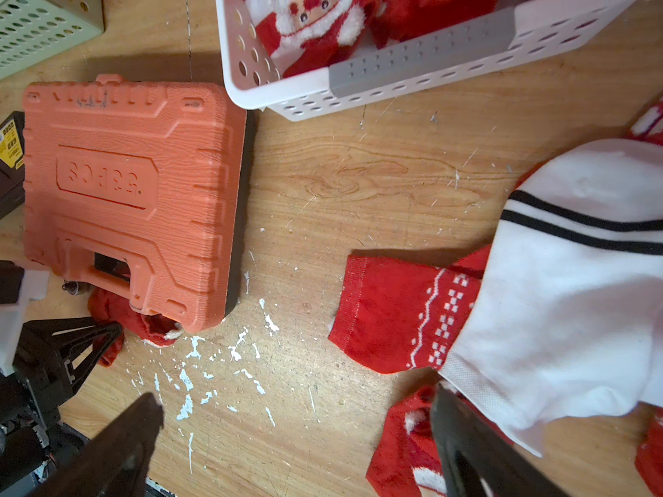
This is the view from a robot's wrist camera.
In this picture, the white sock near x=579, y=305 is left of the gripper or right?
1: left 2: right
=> 2
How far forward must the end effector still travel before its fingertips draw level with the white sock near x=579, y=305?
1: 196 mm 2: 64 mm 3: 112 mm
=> 2
